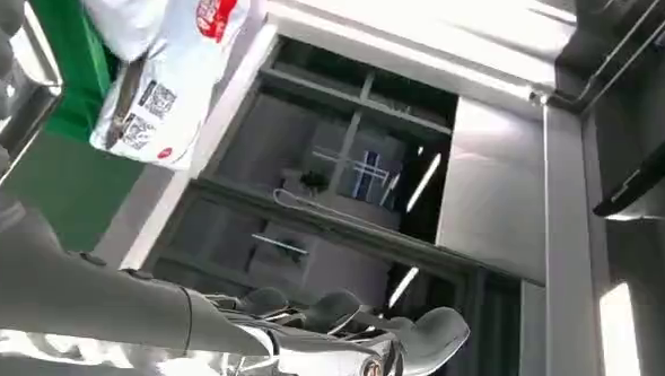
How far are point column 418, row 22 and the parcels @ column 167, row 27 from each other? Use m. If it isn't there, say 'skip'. ~3.47 m
